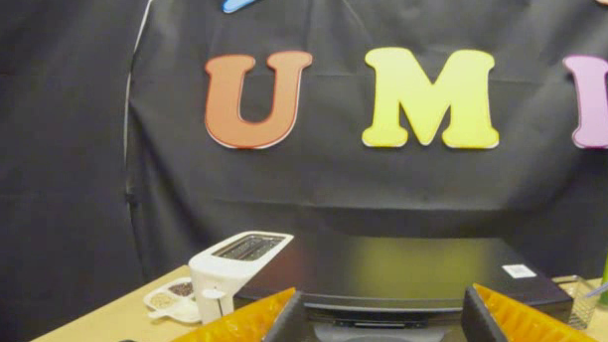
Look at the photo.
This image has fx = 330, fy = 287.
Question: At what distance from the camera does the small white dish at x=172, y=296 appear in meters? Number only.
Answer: 0.550

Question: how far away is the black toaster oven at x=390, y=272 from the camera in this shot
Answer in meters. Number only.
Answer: 0.326

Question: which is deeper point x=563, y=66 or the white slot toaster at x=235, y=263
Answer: point x=563, y=66

